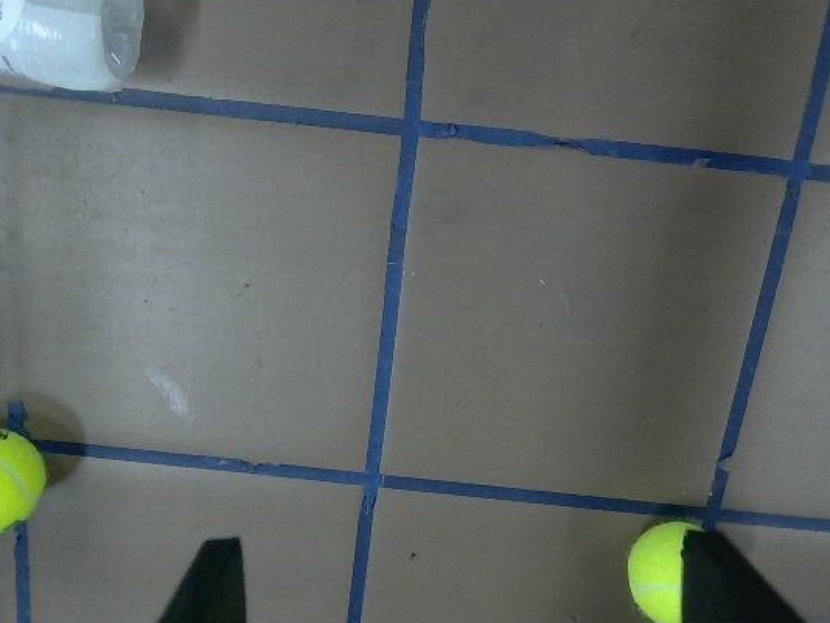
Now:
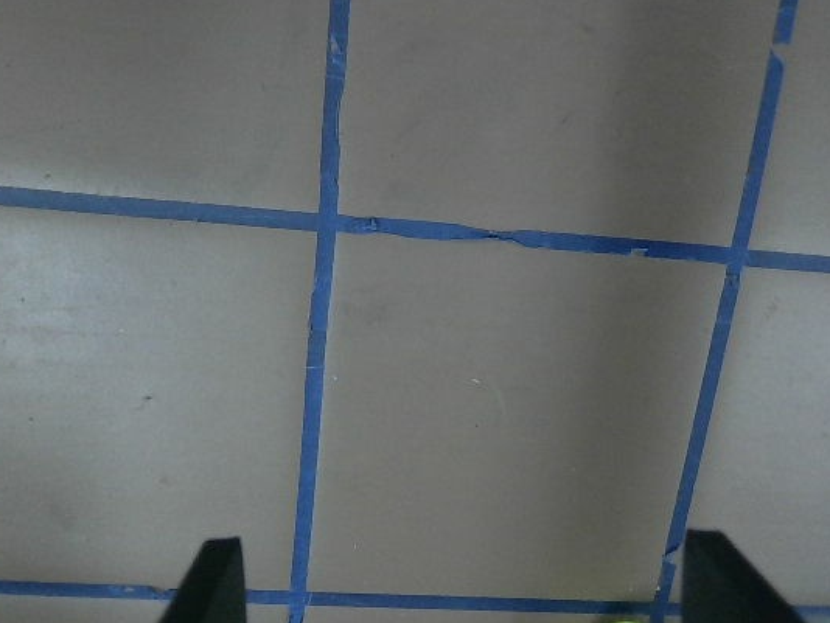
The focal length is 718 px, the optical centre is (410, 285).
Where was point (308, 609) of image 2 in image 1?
[380, 491]
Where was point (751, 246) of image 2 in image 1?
[812, 160]
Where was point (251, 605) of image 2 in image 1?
[327, 484]
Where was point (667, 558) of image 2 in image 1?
[720, 465]
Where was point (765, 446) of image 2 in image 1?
[821, 359]
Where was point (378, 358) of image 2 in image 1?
[452, 256]
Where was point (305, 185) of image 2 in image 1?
[392, 92]
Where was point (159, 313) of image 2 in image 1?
[259, 207]
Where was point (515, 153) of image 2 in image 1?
[586, 64]
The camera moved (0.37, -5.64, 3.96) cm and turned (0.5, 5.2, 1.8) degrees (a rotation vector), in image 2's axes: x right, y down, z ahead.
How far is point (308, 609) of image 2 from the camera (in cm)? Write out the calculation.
Same point in image 1: (380, 491)
Lens distortion: small
Corrected for the turn = (380, 491) rotated by (-0.5, -5.2, -1.8) degrees = (321, 501)
Disparity in y = 501 - 609 = -108 px
Pixels from centre = 501 - 285 = 216 px
Depth = (focal length · move down - pixels from centre · move ahead) / disparity = (718 · (-5.64) - 216 · 3.96) / (-108) = (-4049.52 - 855.36) / (-108) = -4904.88 / (-108) = 45.4 cm
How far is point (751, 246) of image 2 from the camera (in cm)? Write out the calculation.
Same point in image 1: (812, 160)
Lens distortion: small
Corrected for the turn = (812, 160) rotated by (-0.5, -5.2, -1.8) degrees = (726, 161)
Disparity in y = 161 - 246 = -85 px
Pixels from centre = 161 - 285 = -124 px
Depth = (focal length · move down - pixels from centre · move ahead) / disparity = (718 · (-5.64) - (-124) · 3.96) / (-85) = (-4049.52 - (-491.04)) / (-85) = -3558.48 / (-85) = 41.9 cm
